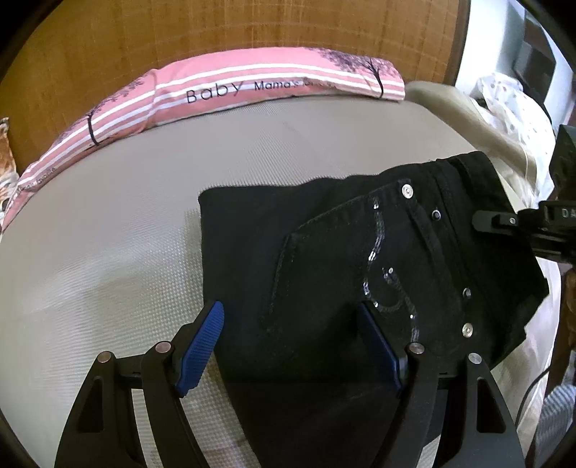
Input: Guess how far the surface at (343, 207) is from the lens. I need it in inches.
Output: About 5.9in.
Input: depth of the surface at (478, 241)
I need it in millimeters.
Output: About 142mm.
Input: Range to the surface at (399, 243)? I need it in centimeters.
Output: About 14.8cm.
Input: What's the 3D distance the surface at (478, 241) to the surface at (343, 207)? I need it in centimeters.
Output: About 13.1cm.
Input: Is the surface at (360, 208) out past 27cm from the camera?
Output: No.
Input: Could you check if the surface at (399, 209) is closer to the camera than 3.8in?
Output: No.
